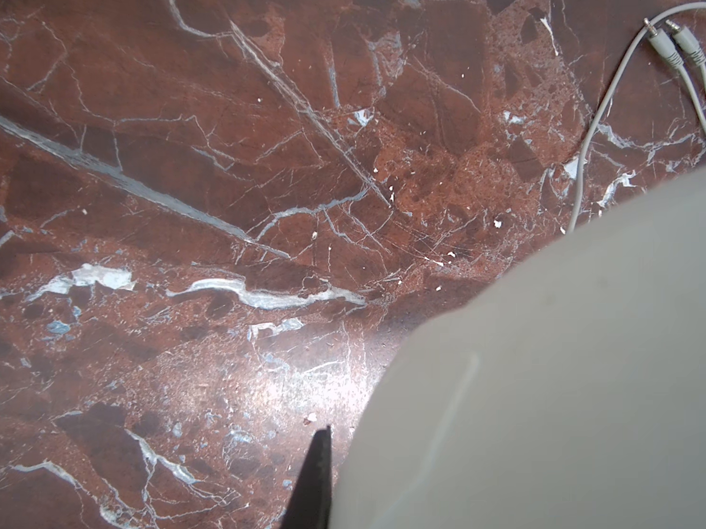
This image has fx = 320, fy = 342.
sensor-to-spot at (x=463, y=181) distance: 23.4 cm.
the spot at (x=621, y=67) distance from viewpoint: 25.2 cm.
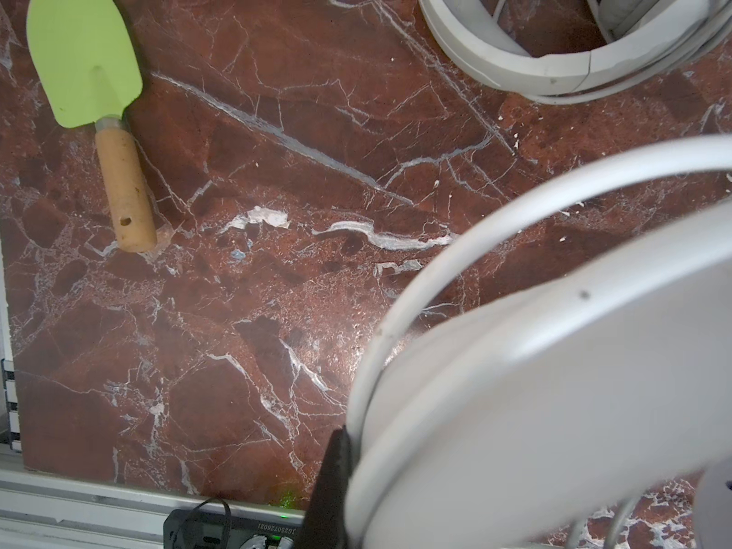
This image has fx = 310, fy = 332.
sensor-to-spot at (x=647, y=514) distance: 25.7 cm.
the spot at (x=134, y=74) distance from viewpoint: 21.3 cm.
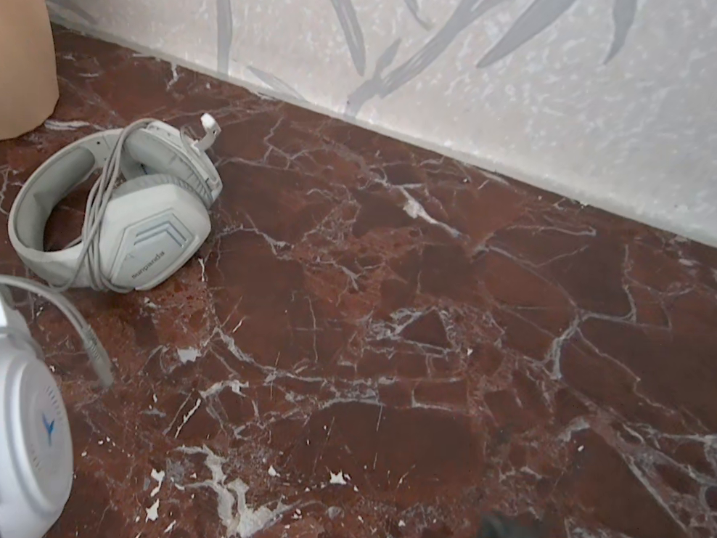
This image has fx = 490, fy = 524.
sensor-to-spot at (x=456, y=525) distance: 39.3 cm.
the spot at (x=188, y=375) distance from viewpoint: 40.8 cm.
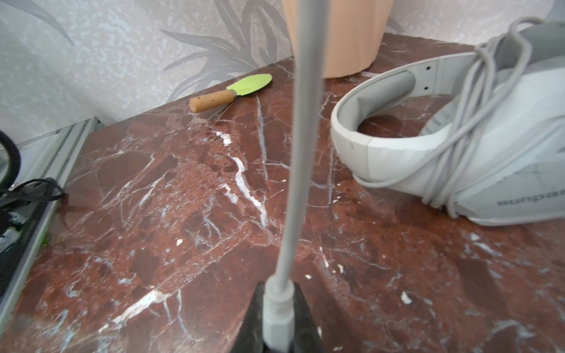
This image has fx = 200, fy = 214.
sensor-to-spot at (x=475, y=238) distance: 14.9 cm.
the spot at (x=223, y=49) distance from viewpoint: 49.7 cm.
